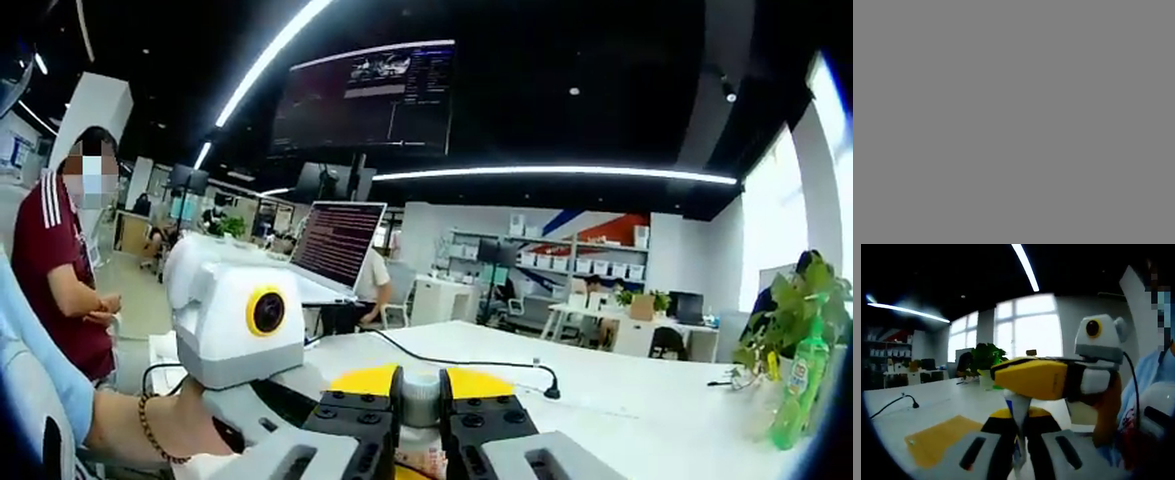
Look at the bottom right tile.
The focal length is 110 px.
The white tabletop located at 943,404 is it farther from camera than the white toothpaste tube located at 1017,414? Yes
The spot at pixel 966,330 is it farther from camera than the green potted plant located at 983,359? Yes
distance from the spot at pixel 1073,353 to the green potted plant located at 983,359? It comes to 1940 millimeters.
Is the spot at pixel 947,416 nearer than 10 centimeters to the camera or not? No
